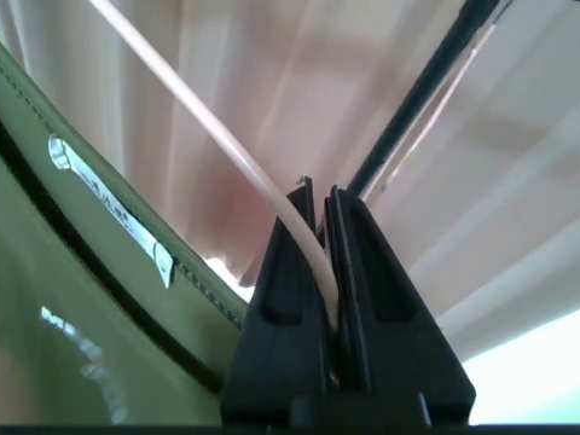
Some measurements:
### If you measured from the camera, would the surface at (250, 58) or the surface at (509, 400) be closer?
surface at (250, 58)

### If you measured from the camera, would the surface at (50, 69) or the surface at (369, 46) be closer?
surface at (369, 46)

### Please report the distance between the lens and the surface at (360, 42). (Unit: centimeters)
62

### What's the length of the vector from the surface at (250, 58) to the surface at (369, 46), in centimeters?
20

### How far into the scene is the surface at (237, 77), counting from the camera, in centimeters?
70

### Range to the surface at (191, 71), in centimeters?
70

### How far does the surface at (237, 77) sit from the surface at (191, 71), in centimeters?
8

